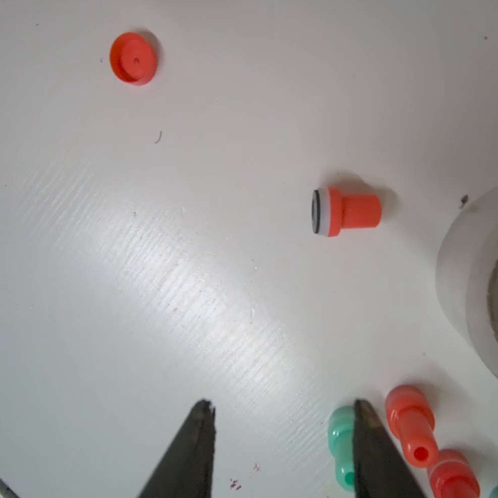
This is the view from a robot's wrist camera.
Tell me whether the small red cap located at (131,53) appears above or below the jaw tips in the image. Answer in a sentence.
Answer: In the image, the small red cap located at (131,53) is above the jaw tips.
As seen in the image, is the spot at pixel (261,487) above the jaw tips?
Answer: No.
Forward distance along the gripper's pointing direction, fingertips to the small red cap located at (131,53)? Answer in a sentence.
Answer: The approach depth from the fingertips to the small red cap located at (131,53) is about 159 millimetres.
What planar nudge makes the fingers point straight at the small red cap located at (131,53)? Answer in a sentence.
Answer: To point right at the small red cap located at (131,53), I need to shift 91 millimetres left and 86 millimetres up.
